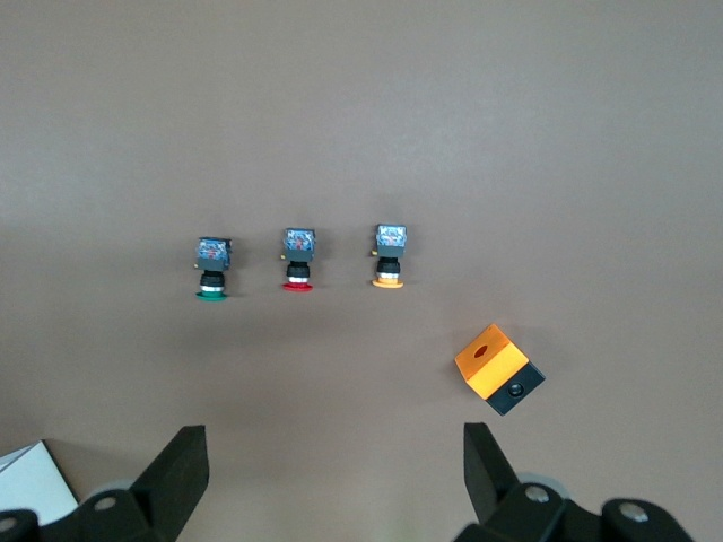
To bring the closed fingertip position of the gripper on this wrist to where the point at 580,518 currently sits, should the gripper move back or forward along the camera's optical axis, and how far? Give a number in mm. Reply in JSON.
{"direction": "back", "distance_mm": 61}

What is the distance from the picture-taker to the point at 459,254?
0.57m

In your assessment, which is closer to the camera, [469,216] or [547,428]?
[469,216]

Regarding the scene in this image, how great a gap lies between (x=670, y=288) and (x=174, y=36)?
2.302 feet

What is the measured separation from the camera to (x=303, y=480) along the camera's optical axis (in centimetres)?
63.3

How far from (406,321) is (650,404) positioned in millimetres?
367

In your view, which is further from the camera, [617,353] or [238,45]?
[617,353]

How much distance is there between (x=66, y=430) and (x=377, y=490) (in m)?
0.46

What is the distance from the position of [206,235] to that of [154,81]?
19.4 centimetres

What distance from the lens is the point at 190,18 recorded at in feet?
1.67

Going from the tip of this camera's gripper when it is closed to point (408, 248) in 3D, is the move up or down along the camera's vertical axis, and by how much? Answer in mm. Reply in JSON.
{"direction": "up", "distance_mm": 90}

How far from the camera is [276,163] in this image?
21.42 inches

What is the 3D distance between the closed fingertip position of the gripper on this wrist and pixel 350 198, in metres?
0.42

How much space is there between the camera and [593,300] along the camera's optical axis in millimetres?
578

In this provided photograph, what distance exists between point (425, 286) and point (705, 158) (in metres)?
0.38

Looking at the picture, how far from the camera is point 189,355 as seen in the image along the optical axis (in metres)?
0.59

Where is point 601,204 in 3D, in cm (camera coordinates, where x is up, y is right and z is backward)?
(8.6, 30.2, -55.2)

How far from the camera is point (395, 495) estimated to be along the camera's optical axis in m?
0.64

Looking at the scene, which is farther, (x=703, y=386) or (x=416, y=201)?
(x=703, y=386)

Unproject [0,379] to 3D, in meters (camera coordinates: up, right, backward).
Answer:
(-0.149, -0.505, -0.601)

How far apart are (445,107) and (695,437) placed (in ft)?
1.90

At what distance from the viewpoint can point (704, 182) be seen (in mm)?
545

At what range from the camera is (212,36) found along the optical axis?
1.686ft

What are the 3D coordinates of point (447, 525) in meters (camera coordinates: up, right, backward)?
(-0.378, 0.125, -0.648)

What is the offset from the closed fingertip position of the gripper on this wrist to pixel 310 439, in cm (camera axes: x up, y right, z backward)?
(-17.8, -6.6, -45.6)
